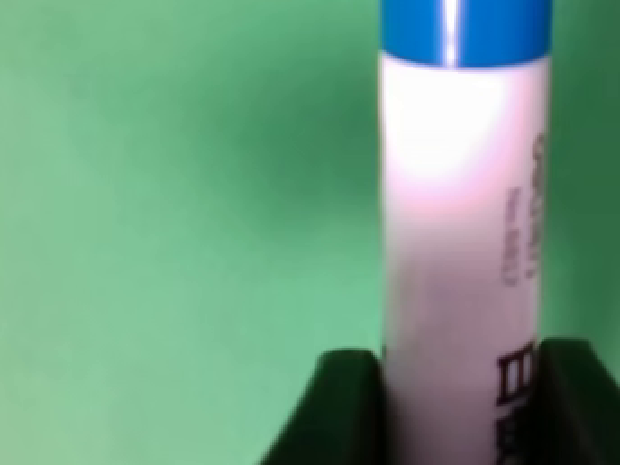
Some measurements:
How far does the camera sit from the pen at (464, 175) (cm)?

In camera coordinates, the pen at (464, 175) has a depth of 9.4 centimeters.

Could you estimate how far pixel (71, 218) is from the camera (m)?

The depth of pixel (71, 218) is 0.183 meters.

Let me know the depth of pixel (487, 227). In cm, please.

Pixel (487, 227) is at a depth of 9.6 centimeters.

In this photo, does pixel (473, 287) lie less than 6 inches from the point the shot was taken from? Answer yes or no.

Yes

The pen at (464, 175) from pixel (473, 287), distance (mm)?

Taking depth into account, the pen at (464, 175) and pixel (473, 287) are 11 millimeters apart.

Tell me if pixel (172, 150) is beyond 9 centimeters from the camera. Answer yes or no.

Yes

